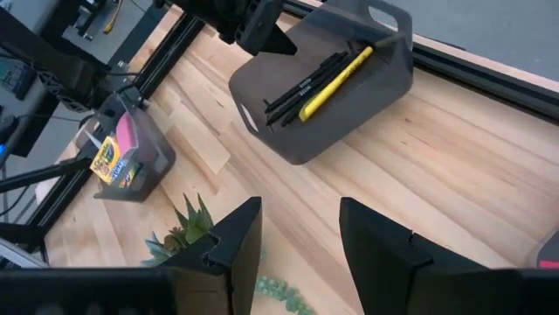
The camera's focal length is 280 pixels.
### At what distance from the camera does the yellow pen at (335, 85) appear? In inches, please.
13.4 inches

### At what distance from the camera does point (401, 139) appear? In inches, please.
13.4 inches

### At what distance from the camera does point (386, 282) appear? In inches, please.
2.8 inches

### At what distance from the camera does point (273, 194) appear? In inches, please.
15.8 inches

### At what distance from the camera does point (526, 255) appear? In inches, please.
10.0 inches

### At what distance from the camera does point (27, 199) appear? In inches, please.
29.0 inches

### Point (76, 199) vs point (64, 83): is the first one nearer the camera? (yes/no)
no

### Let me check the distance from point (64, 83) to the yellow pen at (335, 85). In inches, please.
19.1 inches

